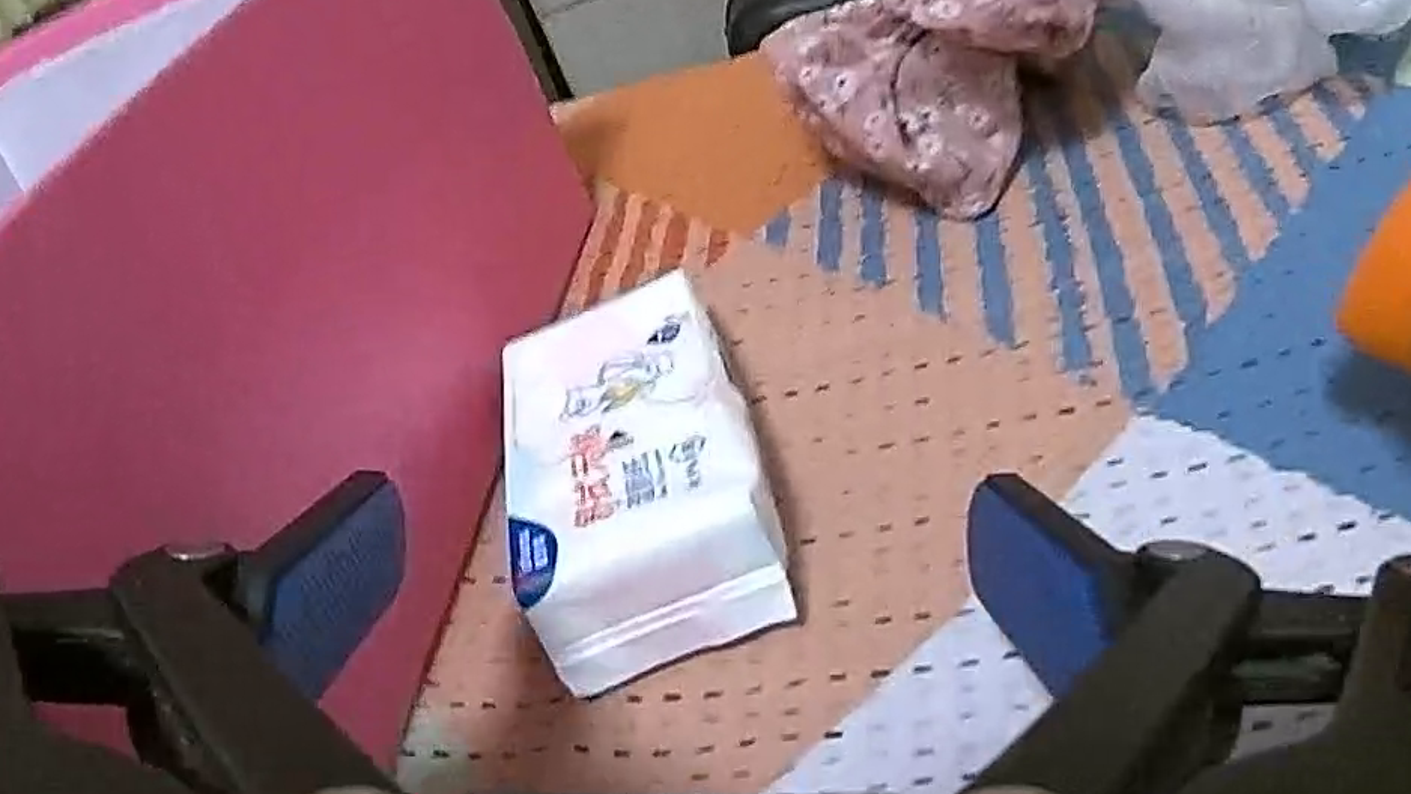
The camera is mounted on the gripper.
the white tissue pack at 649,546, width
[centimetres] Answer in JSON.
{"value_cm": 4}
